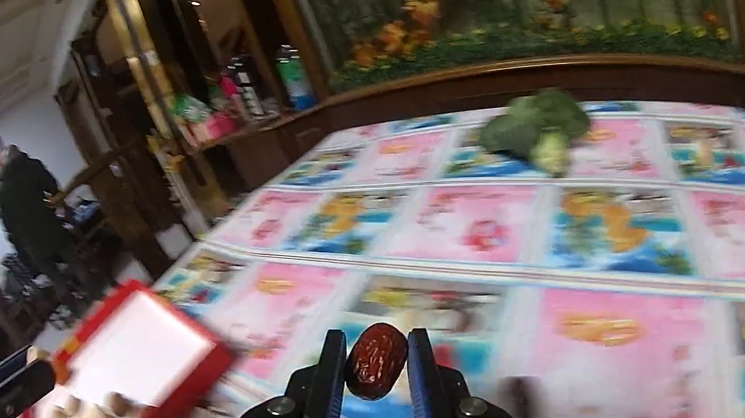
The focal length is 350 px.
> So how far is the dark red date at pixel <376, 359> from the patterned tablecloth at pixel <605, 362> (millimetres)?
approximately 143 millimetres
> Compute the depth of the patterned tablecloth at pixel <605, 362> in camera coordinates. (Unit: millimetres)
approximately 160 millimetres
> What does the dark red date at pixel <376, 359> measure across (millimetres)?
approximately 18 millimetres
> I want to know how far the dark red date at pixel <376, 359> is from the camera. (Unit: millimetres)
approximately 109 millimetres
